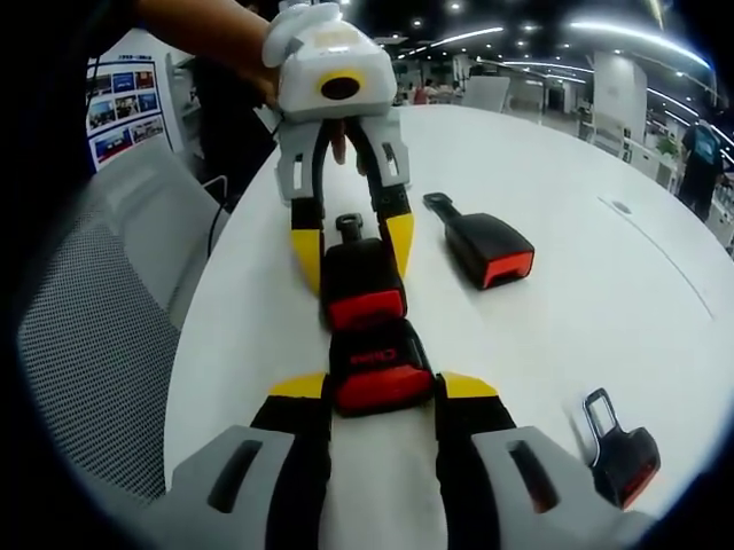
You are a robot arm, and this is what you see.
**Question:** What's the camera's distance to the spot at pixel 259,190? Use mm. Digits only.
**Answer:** 402

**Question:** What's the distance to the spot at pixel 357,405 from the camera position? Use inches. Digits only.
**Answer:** 4.0

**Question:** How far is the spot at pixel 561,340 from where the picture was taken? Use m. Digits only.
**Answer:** 0.120

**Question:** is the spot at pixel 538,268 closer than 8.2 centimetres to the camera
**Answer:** No

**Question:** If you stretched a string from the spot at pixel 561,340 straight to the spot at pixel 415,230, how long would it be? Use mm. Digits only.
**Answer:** 163

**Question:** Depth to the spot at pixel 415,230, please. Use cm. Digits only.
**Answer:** 23.2

